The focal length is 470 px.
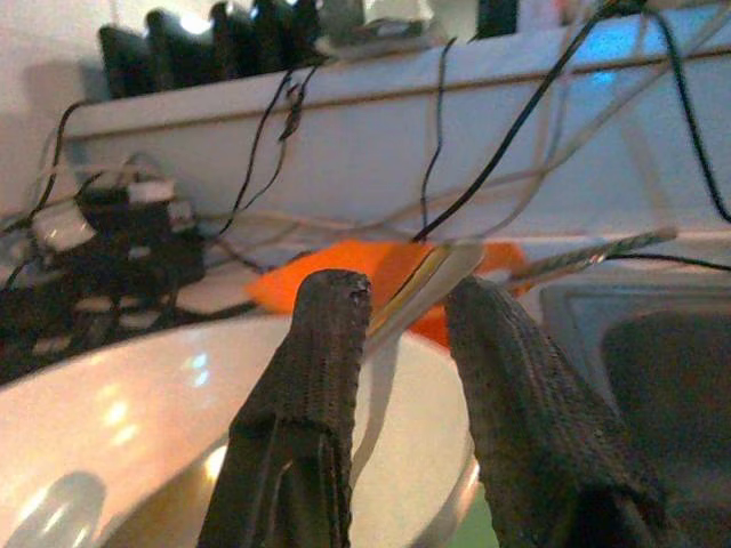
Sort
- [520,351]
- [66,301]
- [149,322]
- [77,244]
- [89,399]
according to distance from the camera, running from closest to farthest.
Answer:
[520,351] → [89,399] → [66,301] → [149,322] → [77,244]

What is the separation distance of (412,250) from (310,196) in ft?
0.658

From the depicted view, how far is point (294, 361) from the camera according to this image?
7.1cm

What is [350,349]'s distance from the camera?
78 millimetres

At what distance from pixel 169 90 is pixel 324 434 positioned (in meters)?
0.682

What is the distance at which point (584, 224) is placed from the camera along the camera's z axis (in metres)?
0.468

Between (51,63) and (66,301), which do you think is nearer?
(66,301)

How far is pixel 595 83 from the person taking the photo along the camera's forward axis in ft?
1.381

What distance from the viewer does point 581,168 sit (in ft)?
1.476

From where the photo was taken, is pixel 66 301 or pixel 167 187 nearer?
pixel 66 301

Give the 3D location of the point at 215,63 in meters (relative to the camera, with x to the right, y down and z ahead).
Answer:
(-0.209, -0.289, 0.622)

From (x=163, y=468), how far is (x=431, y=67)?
433 mm

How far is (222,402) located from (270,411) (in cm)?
13.9

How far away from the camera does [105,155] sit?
0.658 meters

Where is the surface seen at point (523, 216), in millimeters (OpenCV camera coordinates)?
(163, -62, 483)

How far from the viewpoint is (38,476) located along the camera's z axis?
150mm

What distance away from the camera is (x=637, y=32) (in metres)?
0.395

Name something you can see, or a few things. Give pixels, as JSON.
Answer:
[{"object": "pale utensil handle", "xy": [424, 292]}]
